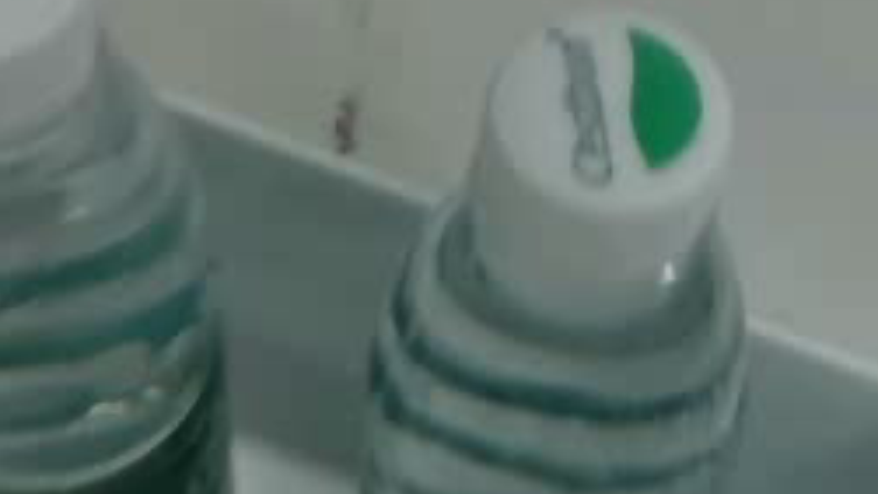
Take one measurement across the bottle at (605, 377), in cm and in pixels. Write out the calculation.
True size ≈ 5.3 cm
Edges: (371, 361), (738, 387)
Size in the image = √((738 - 371)² + (387 - 361)²) = 368 px
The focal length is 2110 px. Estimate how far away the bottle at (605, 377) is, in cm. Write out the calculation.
Depth = focal length × true size / size in the image = 2110 × 5.3 / 368 = 30.4 cm
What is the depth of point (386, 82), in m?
0.49
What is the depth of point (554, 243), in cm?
26.5
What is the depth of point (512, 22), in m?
0.50
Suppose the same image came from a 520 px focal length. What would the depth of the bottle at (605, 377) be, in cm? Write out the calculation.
Depth = focal length × true size / size in the image = 520 × 5.3 / 368 = 7.5 cm
